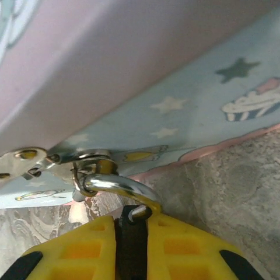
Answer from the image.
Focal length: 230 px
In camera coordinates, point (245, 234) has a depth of 3.0 in.
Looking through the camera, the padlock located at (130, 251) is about 3.1 in away.
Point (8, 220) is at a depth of 8.1 in.
